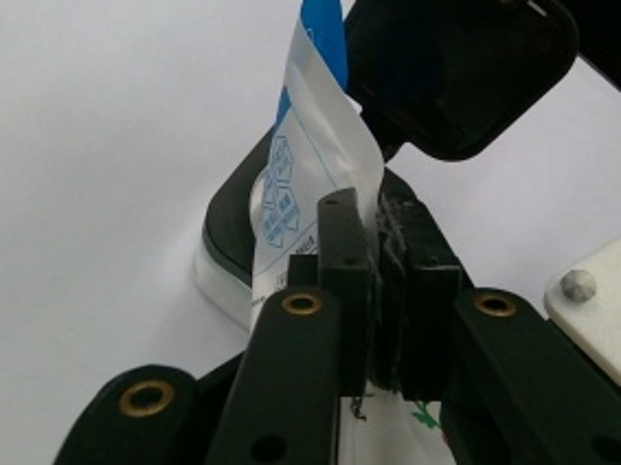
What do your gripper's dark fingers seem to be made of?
They seem to be made of black plastic, with brass-coloured metal rings at the joints.
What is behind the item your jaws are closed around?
A dark object with a flipped-up black lid
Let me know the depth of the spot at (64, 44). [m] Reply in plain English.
Its depth is about 0.265 metres.
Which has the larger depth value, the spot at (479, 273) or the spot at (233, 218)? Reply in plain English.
The spot at (479, 273) is further away.
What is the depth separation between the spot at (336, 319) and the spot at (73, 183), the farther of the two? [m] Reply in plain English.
The spot at (73, 183) is 0.171 metres farther back.
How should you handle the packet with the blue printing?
Grip it gently and avoid tearing it
